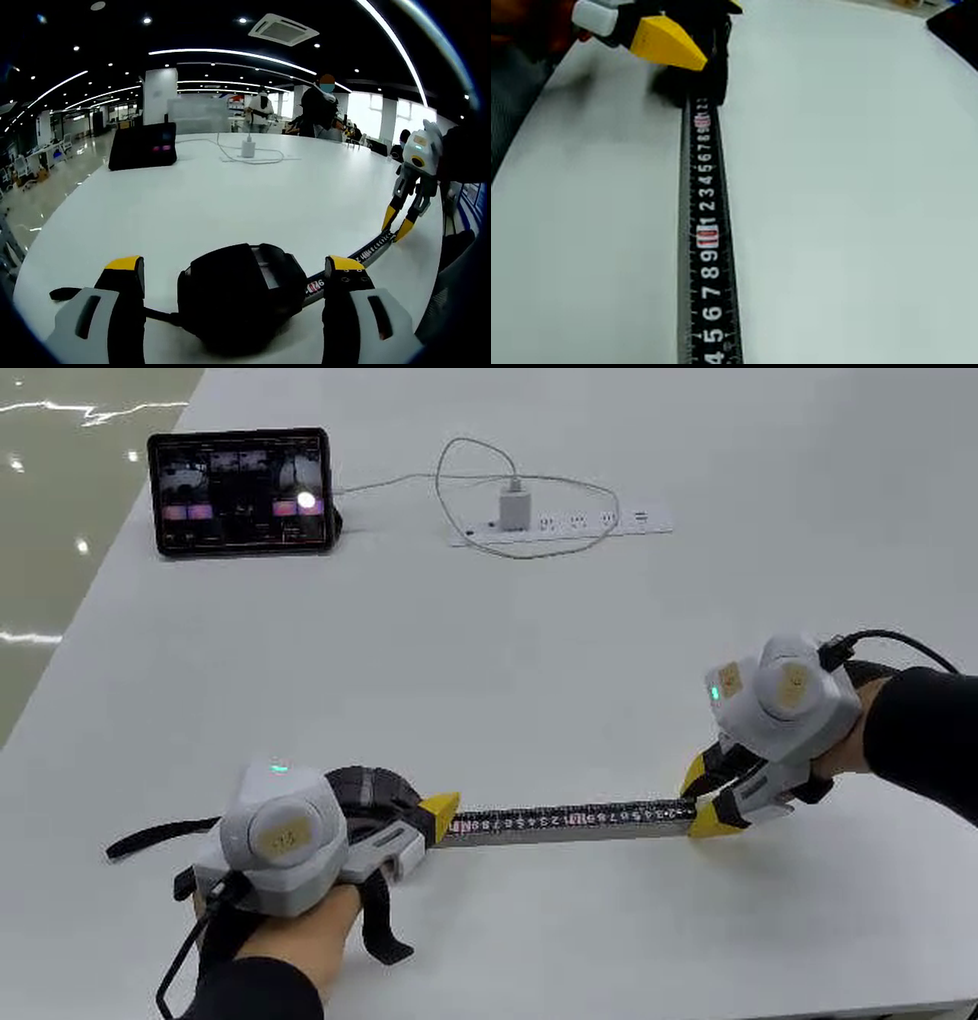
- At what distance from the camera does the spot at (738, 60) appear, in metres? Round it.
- Approx. 0.32 metres
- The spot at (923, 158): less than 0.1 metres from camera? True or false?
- False
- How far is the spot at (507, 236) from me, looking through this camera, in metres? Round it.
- Approx. 0.18 metres
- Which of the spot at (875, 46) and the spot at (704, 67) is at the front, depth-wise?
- The spot at (704, 67)
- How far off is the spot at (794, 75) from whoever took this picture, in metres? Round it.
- Approx. 0.30 metres
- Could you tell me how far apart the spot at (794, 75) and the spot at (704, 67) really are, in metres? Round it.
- Approx. 0.09 metres
